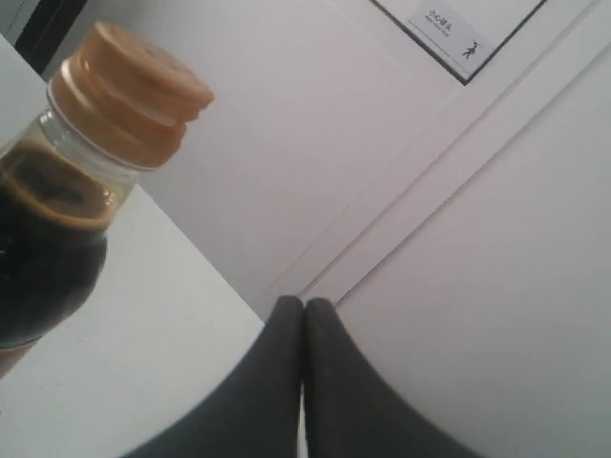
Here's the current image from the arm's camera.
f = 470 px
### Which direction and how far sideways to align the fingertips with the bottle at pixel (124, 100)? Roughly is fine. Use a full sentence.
The left/right displacement of the bottle at pixel (124, 100) relative to the tool tip is 5cm left.

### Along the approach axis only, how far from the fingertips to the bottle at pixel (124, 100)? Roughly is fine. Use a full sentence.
The approach-axis offset between the TCP and the bottle at pixel (124, 100) is 3cm.

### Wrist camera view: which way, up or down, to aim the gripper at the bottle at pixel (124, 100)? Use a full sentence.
To point right at the bottle at pixel (124, 100), the image-frame shift for the gripper is up.

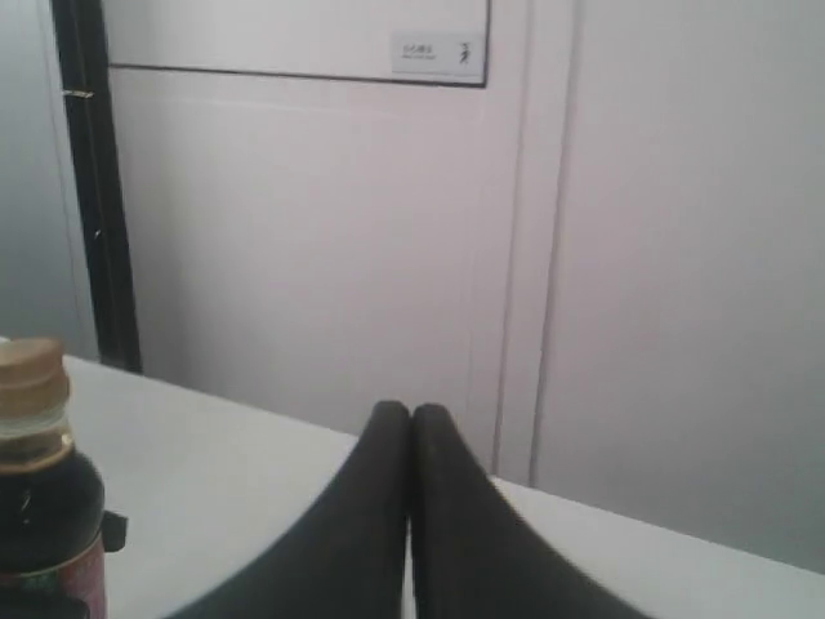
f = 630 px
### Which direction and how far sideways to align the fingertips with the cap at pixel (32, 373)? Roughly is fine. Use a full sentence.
The left/right displacement of the cap at pixel (32, 373) relative to the tool tip is 17cm left.

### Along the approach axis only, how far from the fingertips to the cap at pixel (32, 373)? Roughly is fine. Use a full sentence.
The approach-axis offset between the TCP and the cap at pixel (32, 373) is 17cm.

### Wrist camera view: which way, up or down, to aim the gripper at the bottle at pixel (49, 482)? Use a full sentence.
To point right at the bottle at pixel (49, 482), the image-frame shift for the gripper is down.

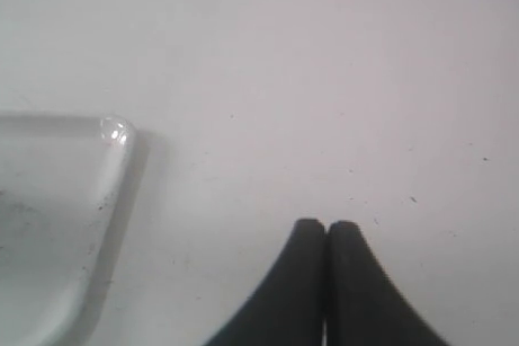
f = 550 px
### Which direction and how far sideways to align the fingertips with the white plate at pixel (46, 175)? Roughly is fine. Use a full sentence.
The left/right displacement of the white plate at pixel (46, 175) relative to the tool tip is 18cm left.

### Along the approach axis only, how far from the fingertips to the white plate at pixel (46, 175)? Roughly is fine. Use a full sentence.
The approach-axis offset between the TCP and the white plate at pixel (46, 175) is 23cm.

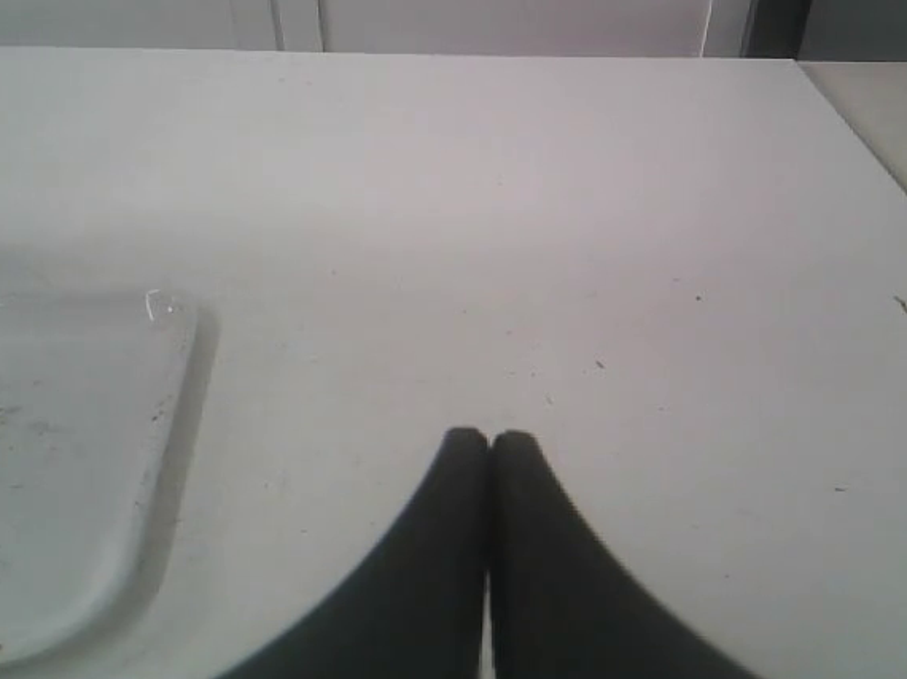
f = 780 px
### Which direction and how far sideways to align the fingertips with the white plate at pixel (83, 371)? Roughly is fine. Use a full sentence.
The left/right displacement of the white plate at pixel (83, 371) relative to the tool tip is 18cm left.

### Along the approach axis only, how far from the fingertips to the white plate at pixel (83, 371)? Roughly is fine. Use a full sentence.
The approach-axis offset between the TCP and the white plate at pixel (83, 371) is 23cm.

